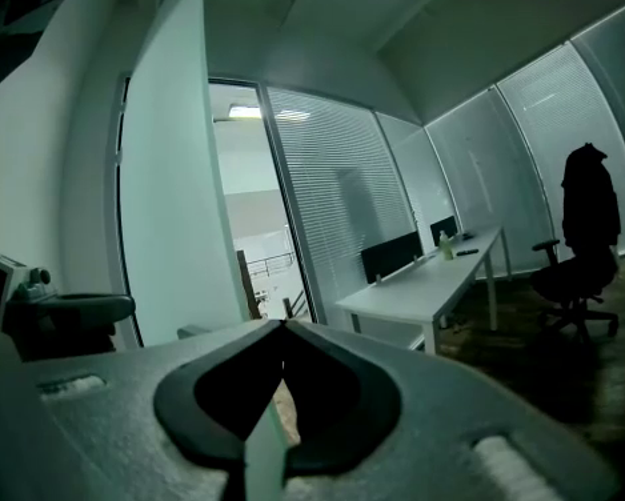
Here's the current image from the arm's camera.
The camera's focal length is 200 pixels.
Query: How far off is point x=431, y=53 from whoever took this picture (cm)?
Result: Looks like 178 cm.
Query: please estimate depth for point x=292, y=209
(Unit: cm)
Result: Point x=292, y=209 sits about 112 cm away.
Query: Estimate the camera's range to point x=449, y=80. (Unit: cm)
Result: Approximately 181 cm.
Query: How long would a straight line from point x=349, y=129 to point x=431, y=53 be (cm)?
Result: My estimate is 209 cm.
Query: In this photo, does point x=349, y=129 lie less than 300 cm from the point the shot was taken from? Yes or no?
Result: Yes
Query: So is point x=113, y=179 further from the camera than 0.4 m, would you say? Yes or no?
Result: Yes
